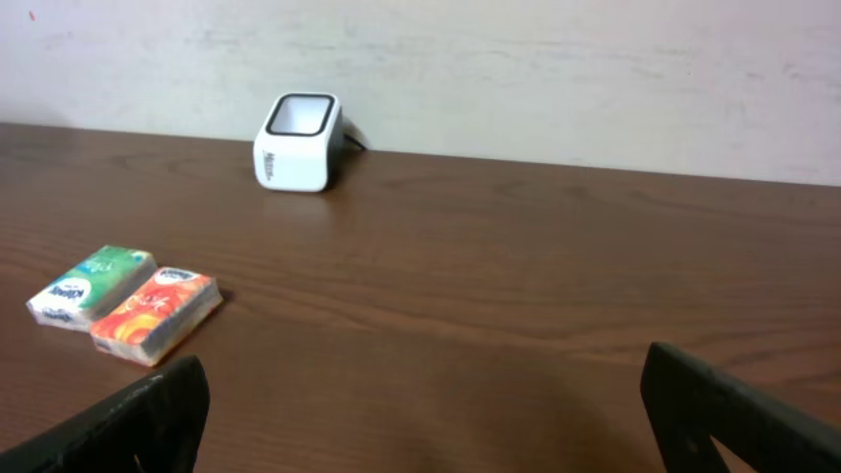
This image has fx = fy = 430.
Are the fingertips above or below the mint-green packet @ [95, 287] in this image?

The fingertips appear below the mint-green packet @ [95, 287] in the image.

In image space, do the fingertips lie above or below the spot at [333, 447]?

In the picture, the fingertips are above the spot at [333, 447].

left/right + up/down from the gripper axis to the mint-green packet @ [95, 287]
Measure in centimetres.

The sideways and vertical offset from the gripper's axis to the mint-green packet @ [95, 287] is 24.3 cm to the left and 9.6 cm down.

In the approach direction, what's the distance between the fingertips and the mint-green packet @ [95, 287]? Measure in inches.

Around 7.8 in forward.

